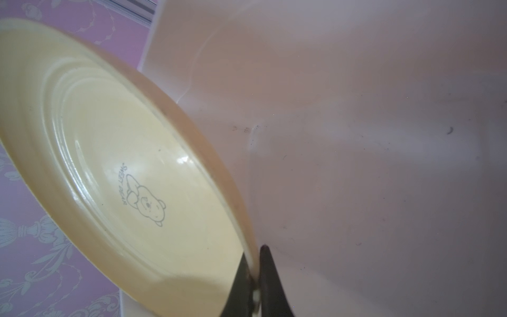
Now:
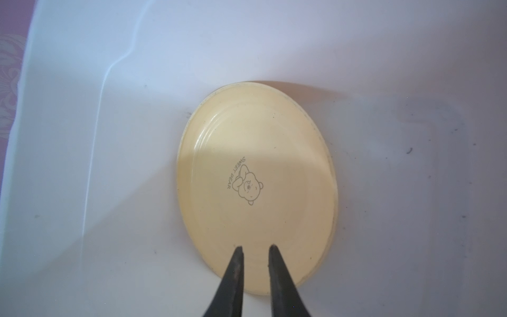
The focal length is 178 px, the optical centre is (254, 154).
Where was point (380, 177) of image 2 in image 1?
[454, 200]
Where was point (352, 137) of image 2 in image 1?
[418, 152]
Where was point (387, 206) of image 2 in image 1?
[465, 235]
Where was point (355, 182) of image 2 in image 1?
[421, 203]
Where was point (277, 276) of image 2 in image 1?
on the gripper
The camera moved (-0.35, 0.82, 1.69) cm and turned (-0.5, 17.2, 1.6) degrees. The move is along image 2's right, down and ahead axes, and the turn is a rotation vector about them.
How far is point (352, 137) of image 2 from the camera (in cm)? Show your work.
Same point in image 1: (418, 152)
Lens distortion: small
Corrected for the turn = (418, 152) rotated by (0.5, -17.2, -1.6) degrees = (339, 148)
Parallax in x = 339 - 352 = -13 px
Pixels from centre = 339 - 254 = 85 px
Depth = (focal length · move right - pixels from centre · move ahead) / parallax = (178 · (-0.35) - 85 · 1.69) / (-13) = (-62.3 - 143.65) / (-13) = -205.95 / (-13) = 15.8 cm
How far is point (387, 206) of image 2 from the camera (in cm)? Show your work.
Same point in image 1: (465, 235)
Lens distortion: small
Corrected for the turn = (465, 235) rotated by (0.5, -17.2, -1.6) degrees = (369, 211)
Parallax in x = 369 - 387 = -18 px
Pixels from centre = 369 - 254 = 115 px
Depth = (focal length · move right - pixels from centre · move ahead) / parallax = (178 · (-0.35) - 115 · 1.69) / (-18) = (-62.3 - 194.35) / (-18) = -256.65 / (-18) = 14.3 cm
